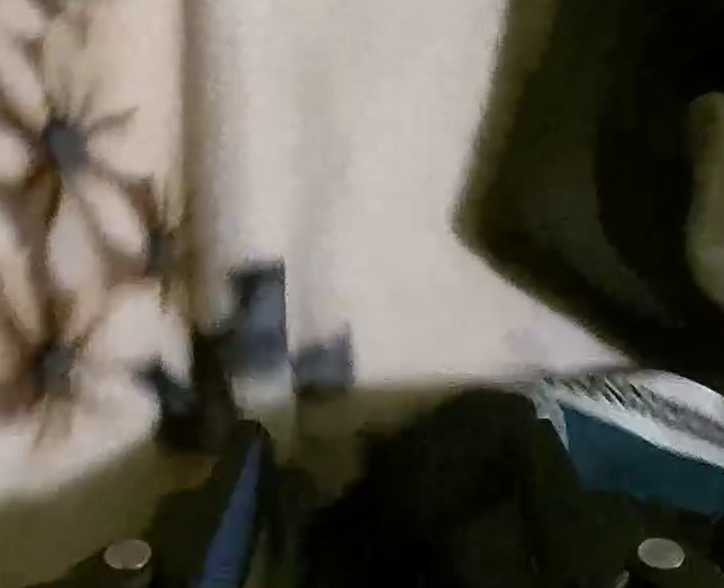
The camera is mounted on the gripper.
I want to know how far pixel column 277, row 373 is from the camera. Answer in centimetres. ~12.5 cm
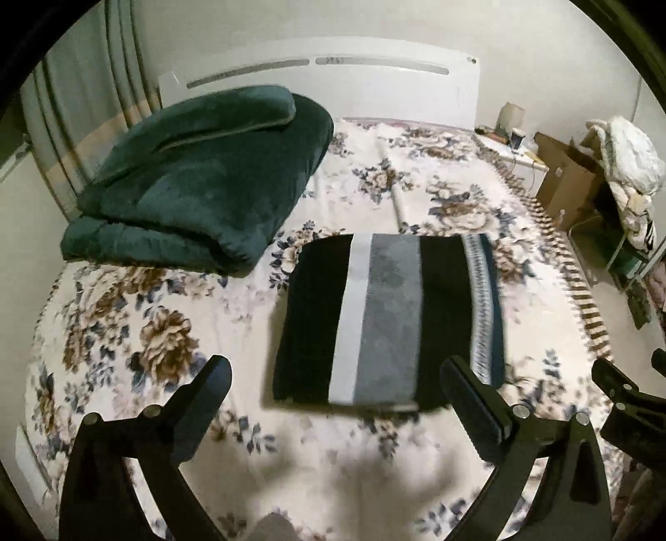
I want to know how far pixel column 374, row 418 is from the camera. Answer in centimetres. ~32.6 cm
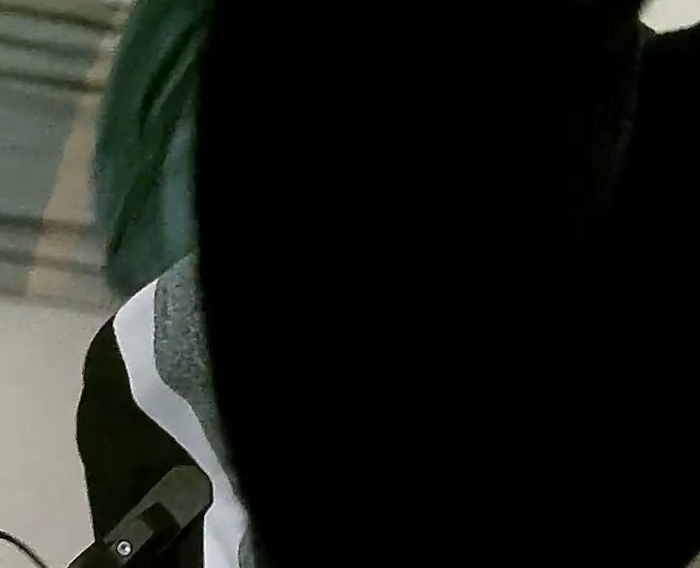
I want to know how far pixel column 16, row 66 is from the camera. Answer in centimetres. ~125.5 cm
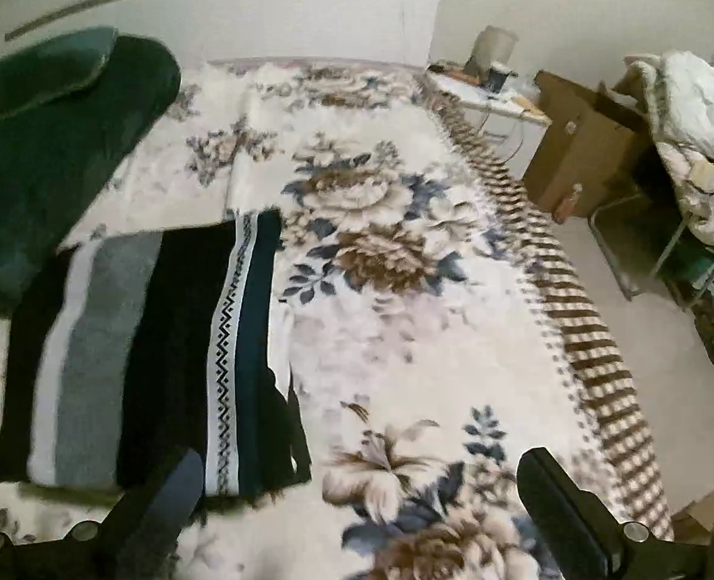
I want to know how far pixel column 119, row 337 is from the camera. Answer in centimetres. ~22.2 cm
